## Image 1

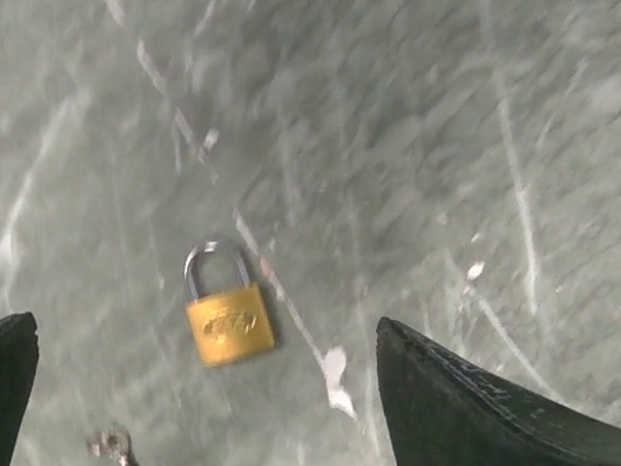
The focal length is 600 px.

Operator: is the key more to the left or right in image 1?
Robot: left
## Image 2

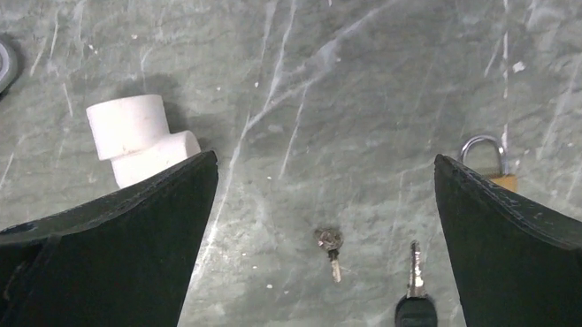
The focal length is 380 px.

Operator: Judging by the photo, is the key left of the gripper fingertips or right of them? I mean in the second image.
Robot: right
